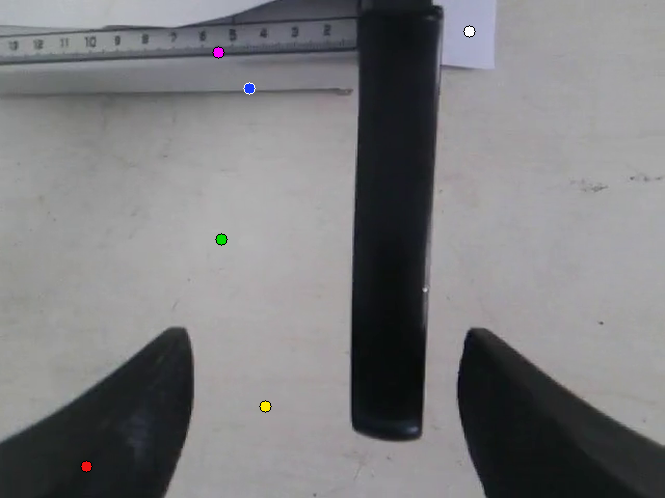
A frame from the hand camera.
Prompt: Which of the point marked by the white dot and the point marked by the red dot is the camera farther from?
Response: The point marked by the white dot.

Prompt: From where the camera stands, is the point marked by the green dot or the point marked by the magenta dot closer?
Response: The point marked by the magenta dot.

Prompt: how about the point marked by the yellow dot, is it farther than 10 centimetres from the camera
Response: Yes.

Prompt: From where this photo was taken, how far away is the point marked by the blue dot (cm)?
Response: Around 19.3 centimetres.

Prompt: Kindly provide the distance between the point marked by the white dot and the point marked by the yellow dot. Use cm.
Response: Around 15.8 centimetres.

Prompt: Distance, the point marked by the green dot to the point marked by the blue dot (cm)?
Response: Around 5.9 centimetres.

